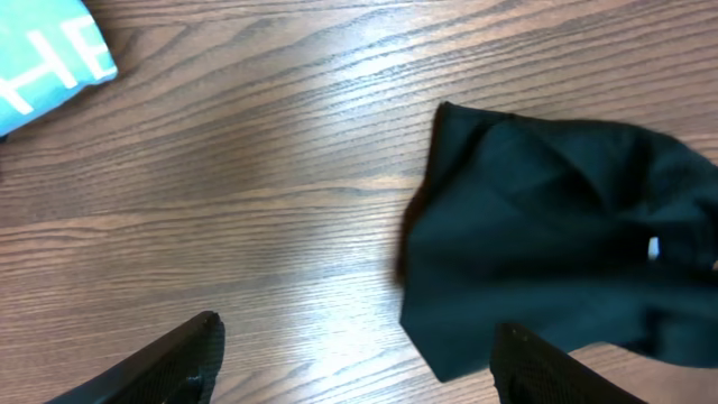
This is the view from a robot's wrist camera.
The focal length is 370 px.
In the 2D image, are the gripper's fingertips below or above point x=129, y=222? The gripper's fingertips appear below point x=129, y=222 in the 2D image.
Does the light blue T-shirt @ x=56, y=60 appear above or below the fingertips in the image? In the image, the light blue T-shirt @ x=56, y=60 is above the fingertips.
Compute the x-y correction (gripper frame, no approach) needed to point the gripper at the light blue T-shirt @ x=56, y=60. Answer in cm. Go 15.5 cm left and 5.7 cm up.
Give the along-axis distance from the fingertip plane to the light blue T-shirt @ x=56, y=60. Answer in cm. 12.7 cm along the approach axis.
